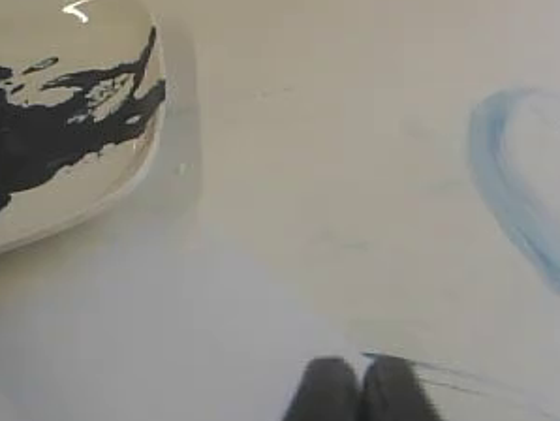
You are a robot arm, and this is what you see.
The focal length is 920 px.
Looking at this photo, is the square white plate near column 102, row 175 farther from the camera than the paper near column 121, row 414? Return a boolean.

True

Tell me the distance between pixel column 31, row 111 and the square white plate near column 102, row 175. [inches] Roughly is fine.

3in

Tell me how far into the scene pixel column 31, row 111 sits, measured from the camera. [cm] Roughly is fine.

48cm

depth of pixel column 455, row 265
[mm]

364mm

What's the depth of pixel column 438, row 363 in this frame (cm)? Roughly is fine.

33cm

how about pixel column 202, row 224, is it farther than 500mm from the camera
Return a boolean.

False

